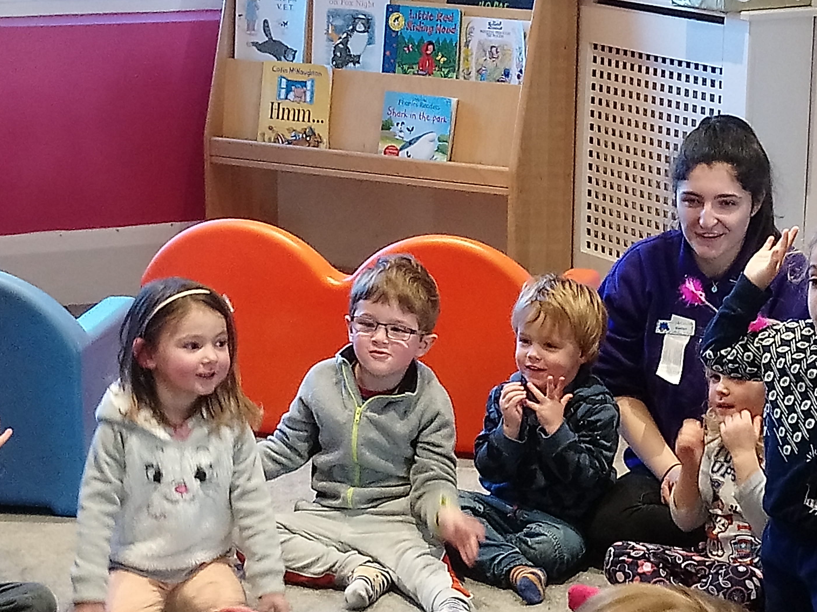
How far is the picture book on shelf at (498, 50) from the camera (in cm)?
493.8
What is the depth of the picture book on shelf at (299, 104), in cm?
525.8
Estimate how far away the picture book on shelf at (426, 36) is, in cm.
503.9
